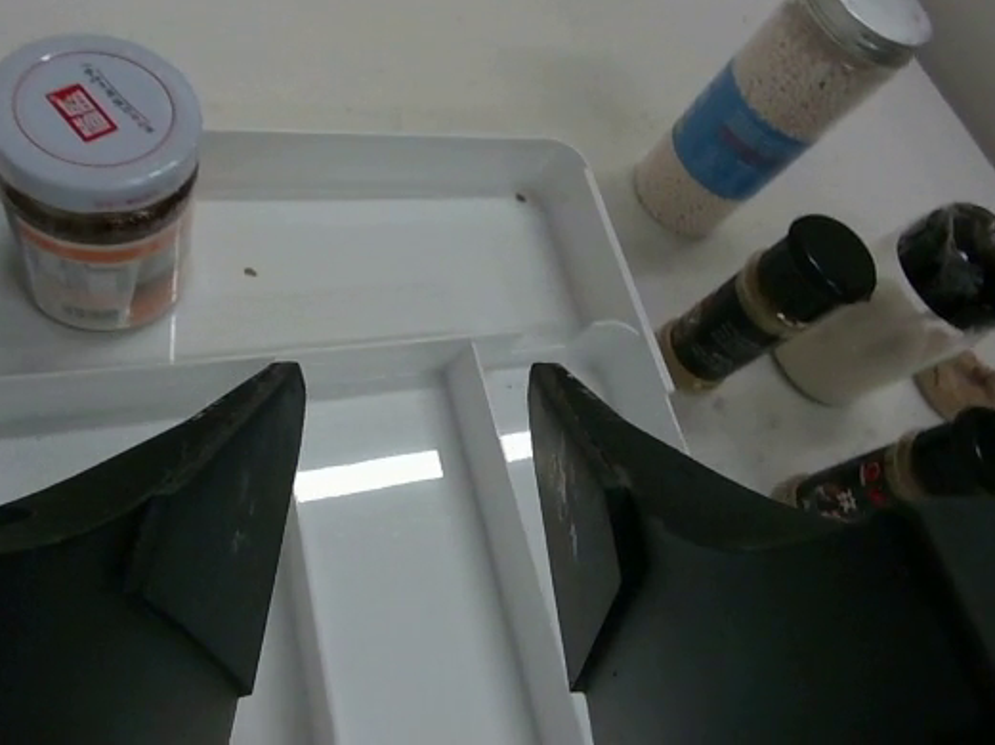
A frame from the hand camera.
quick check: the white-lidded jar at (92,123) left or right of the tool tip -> left
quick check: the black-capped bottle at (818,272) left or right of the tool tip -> right
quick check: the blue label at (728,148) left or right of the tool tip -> right
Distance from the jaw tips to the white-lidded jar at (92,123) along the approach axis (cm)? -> 9.7
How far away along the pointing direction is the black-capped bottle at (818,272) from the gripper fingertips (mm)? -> 108
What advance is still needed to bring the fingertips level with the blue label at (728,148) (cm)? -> 21.0
